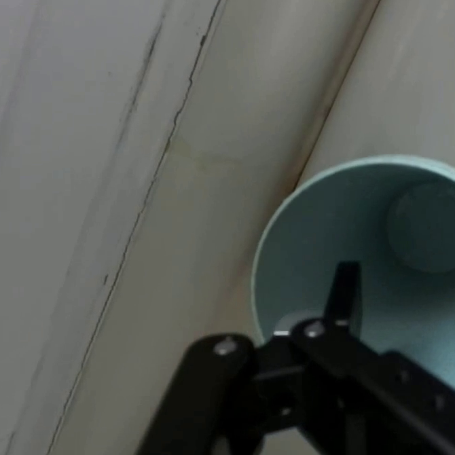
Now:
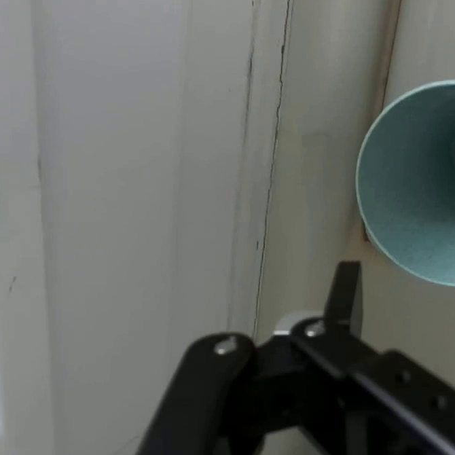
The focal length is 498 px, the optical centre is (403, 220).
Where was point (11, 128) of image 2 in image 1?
out of view
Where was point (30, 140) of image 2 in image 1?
out of view
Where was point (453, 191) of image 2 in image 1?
[378, 267]
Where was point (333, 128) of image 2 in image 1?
[248, 153]
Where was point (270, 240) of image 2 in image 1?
[126, 276]
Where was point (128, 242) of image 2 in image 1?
out of view
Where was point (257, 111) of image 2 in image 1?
[146, 109]
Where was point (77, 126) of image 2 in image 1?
out of view
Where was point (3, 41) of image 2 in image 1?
out of view
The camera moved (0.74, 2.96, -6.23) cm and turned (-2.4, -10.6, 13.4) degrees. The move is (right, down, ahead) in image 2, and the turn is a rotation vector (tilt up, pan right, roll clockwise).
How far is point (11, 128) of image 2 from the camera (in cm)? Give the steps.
Match in image 1: out of view, so can't triangulate
Depth by eye ≈ 16.1 cm
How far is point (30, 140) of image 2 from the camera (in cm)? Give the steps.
Match in image 1: out of view, so can't triangulate
Depth by eye ≈ 16.8 cm
